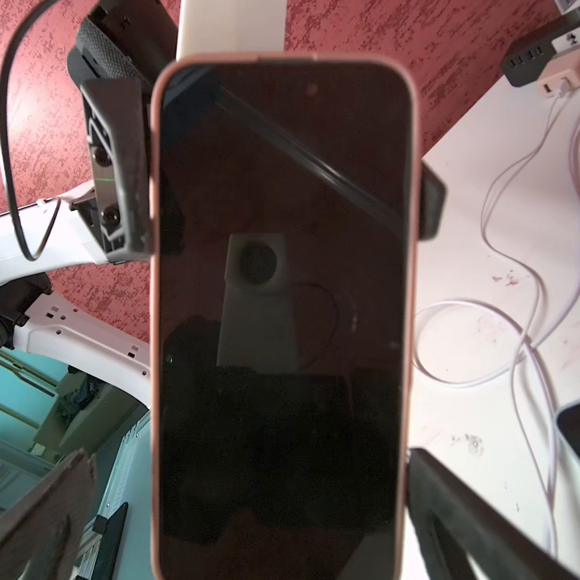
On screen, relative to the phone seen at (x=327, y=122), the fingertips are lower.
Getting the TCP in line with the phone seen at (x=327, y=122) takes 2.1 centimetres right and 8.5 centimetres up.
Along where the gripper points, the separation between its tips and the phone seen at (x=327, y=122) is 2.8 centimetres.
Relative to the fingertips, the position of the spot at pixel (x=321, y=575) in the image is lower.
